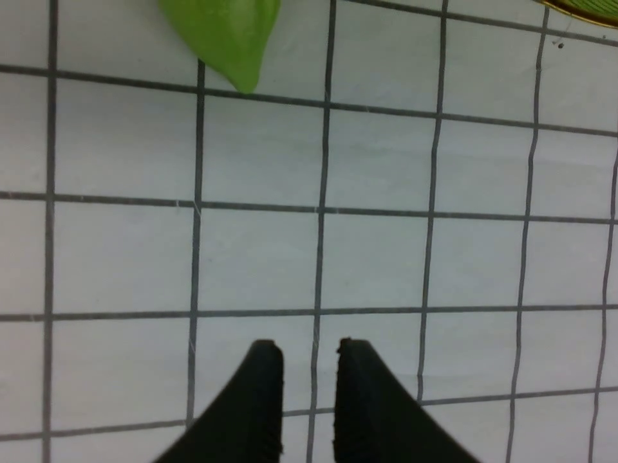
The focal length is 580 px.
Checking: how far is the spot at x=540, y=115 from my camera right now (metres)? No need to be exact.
0.26 m
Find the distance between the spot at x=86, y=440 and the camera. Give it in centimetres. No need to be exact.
20 cm
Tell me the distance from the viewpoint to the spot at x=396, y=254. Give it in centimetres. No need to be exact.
24 cm
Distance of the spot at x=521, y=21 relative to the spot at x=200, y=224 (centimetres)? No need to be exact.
16 cm
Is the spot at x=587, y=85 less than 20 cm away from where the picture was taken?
no
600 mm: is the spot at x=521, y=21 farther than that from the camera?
no
